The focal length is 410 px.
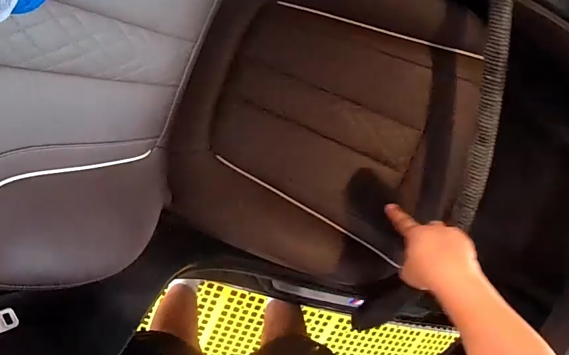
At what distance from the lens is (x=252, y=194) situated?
68.4 centimetres

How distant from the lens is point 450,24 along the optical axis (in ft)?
1.825

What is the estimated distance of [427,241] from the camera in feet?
1.541

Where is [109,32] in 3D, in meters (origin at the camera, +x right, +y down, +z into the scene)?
(-0.199, -0.158, 0.413)

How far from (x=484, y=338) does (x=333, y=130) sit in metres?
0.389

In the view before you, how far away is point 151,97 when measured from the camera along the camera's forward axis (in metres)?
0.534

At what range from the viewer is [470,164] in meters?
0.516

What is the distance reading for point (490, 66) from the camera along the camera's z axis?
1.518 feet

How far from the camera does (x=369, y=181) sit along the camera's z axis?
2.156 ft

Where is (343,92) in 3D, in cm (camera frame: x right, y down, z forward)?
(9.2, -13.0, 62.4)

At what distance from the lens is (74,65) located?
15.58 inches

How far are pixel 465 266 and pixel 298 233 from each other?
0.311 meters

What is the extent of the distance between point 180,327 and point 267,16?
69.0 cm

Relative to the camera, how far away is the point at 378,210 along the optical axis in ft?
2.181

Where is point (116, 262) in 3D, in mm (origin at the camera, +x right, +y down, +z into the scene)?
(-196, 105, 452)
